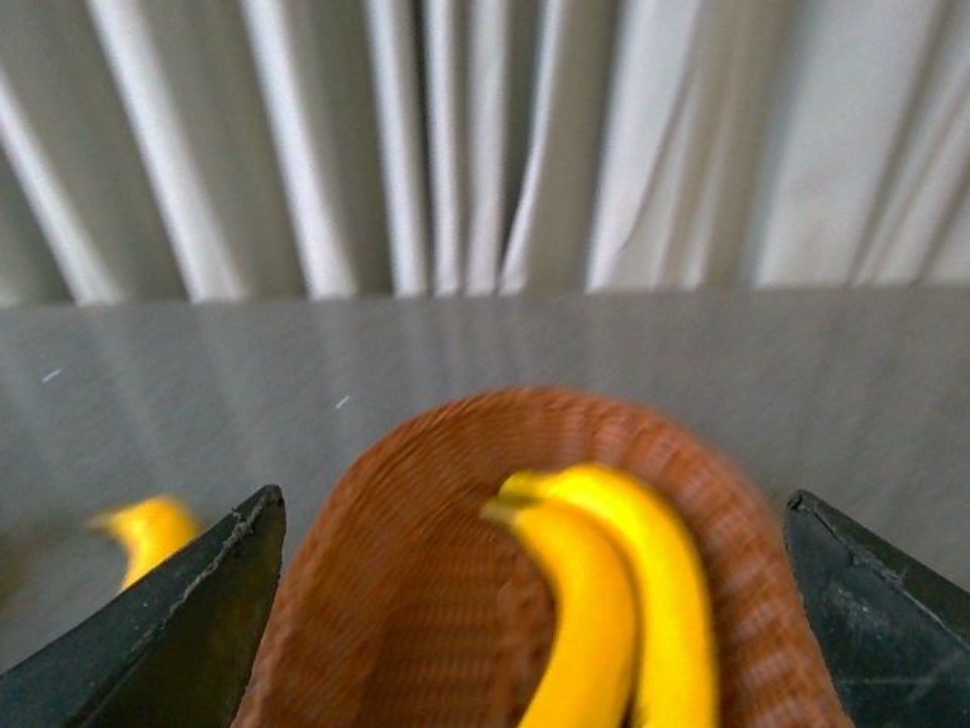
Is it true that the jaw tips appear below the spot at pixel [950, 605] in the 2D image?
No.

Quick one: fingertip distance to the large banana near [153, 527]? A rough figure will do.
Around 32 cm to the large banana near [153, 527].

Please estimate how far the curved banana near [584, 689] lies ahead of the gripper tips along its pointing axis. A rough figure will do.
6 cm forward.

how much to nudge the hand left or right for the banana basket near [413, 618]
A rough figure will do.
Something like 5 cm to the left.

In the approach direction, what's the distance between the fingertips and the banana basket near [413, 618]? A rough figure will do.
About 13 cm along the axis.

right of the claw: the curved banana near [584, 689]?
yes

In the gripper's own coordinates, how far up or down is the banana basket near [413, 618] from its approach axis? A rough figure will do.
Move 20 cm down.

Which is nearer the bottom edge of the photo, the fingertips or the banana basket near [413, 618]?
The banana basket near [413, 618] is nearer the bottom of the photo than the fingertips.

